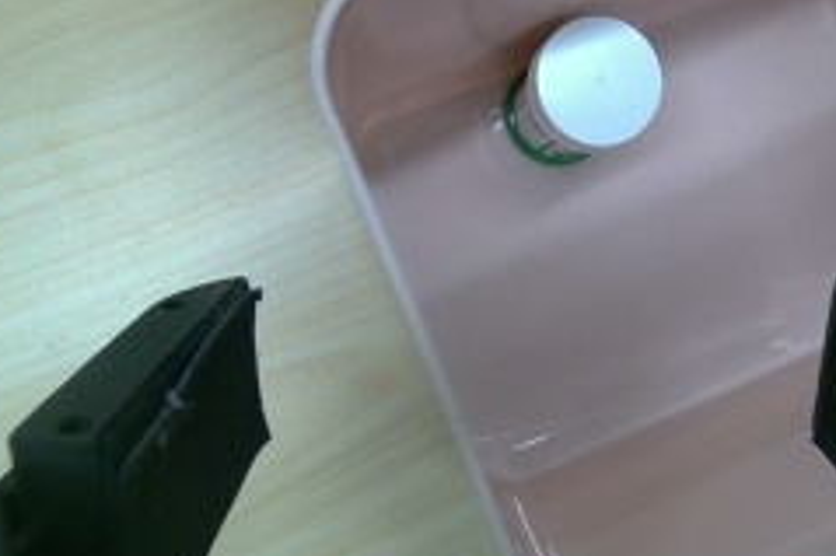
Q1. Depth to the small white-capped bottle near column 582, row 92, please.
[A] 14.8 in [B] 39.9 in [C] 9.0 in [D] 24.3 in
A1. [C]

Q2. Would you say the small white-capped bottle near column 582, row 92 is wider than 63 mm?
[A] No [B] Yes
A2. [A]

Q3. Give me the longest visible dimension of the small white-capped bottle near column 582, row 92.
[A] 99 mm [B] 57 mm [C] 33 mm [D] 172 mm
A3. [B]

